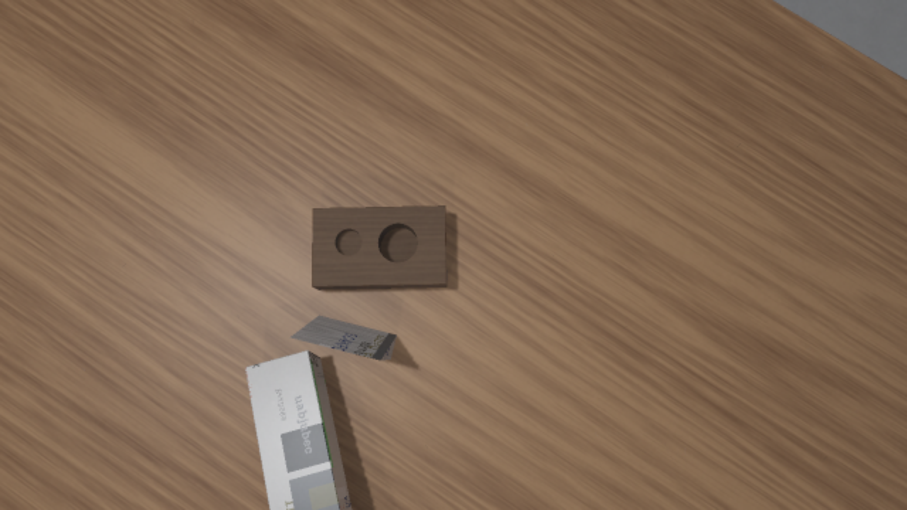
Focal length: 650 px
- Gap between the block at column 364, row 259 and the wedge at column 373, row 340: 0.017 meters
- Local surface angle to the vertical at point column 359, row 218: 90 deg
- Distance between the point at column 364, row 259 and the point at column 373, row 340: 0.053 meters
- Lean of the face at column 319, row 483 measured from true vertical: 81 deg
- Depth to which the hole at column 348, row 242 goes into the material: 0.007 meters
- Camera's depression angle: 82 deg
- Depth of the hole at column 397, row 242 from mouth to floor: 0.017 meters
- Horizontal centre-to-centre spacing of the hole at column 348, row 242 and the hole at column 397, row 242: 0.032 meters
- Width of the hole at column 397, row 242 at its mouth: 0.026 meters
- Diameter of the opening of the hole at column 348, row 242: 0.018 meters
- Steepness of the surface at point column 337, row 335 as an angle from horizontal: 75 deg
